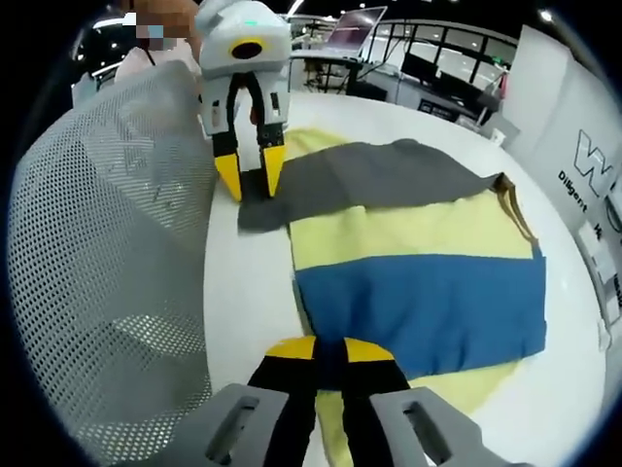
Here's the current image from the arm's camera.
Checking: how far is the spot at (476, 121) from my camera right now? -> From where the picture was taken, the spot at (476, 121) is about 163.0 cm away.
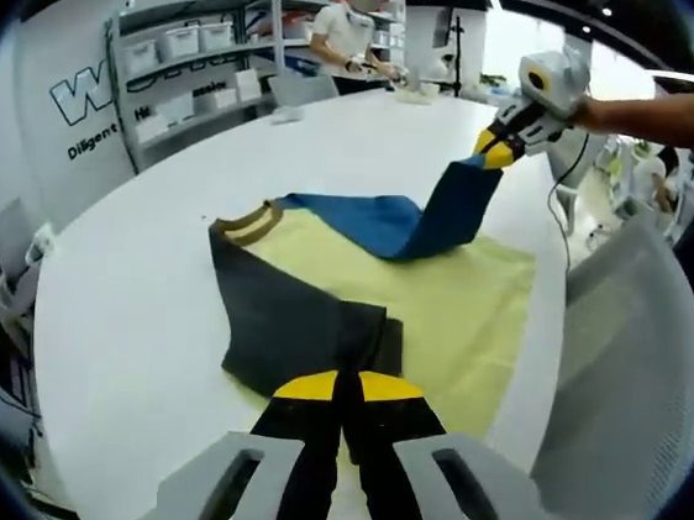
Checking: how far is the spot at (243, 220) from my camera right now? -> From where the picture was taken, the spot at (243, 220) is about 39.3 cm away.
